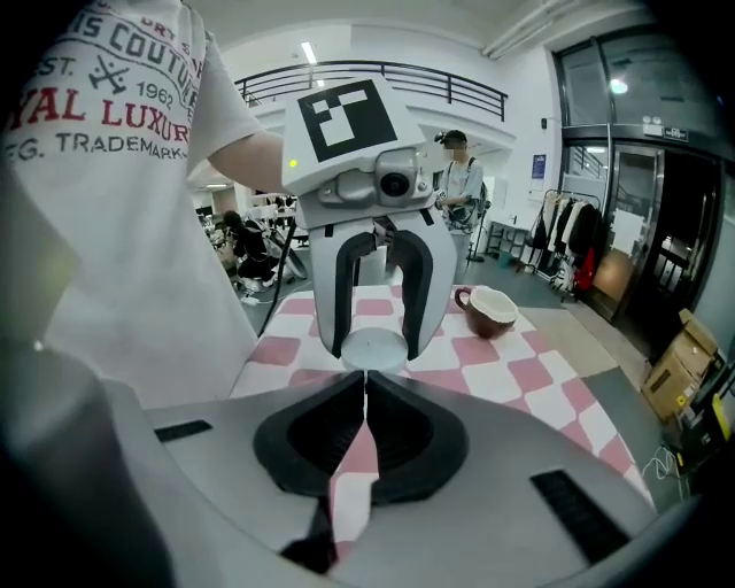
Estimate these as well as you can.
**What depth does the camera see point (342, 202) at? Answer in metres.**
Somewhere near 0.113 m.

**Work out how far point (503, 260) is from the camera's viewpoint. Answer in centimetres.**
Close to 268.1 cm.

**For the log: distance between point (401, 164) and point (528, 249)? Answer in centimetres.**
My estimate is 383.4 cm.

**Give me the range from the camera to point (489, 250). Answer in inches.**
130.1 in from the camera.

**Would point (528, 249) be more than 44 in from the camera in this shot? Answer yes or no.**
yes

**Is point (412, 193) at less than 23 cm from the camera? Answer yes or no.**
yes

